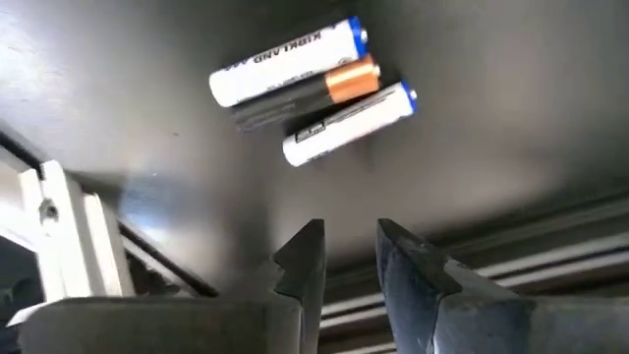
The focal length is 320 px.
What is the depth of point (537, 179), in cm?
12.8
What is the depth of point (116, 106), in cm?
9.9
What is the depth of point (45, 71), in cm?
9.2
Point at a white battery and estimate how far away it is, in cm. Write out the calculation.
Location: (332, 45)
Endpoints: (212, 94), (366, 33)
Size in pixels = sqrt((366 - 212)^2 + (94 - 33)^2) = 166 px
True size: about 4.3 cm
Distance from the camera = focal length * true size / size in pixels = 320 * 4.3 / 166 = 8.3 cm
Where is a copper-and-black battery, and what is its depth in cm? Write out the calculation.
Location: (350, 82)
Endpoints: (237, 124), (379, 70)
Size in pixels = sqrt((379 - 237)^2 + (124 - 70)^2) = 152 px
True size: about 4.2 cm
Distance from the camera = focal length * true size / size in pixels = 320 * 4.2 / 152 = 8.8 cm
